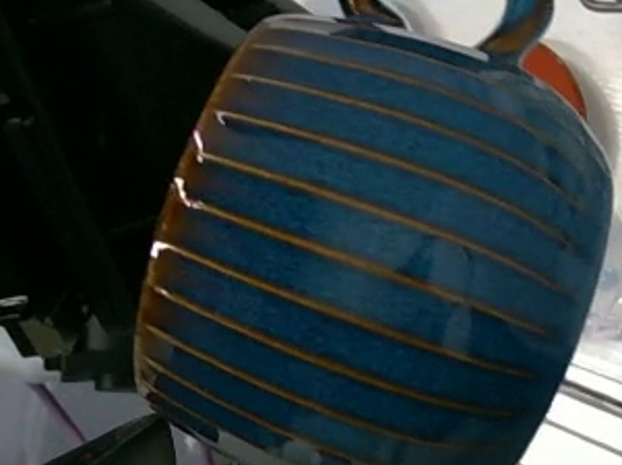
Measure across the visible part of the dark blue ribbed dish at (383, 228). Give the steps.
Real size ≈ 6.2 cm
Opposite edges: (199, 123), (594, 281)
Size in pixels = sqrt((594 - 199)^2 + (281 - 123)^2) = 425 px
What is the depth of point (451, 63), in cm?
11.9
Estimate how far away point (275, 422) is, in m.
0.112
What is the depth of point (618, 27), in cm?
41.3
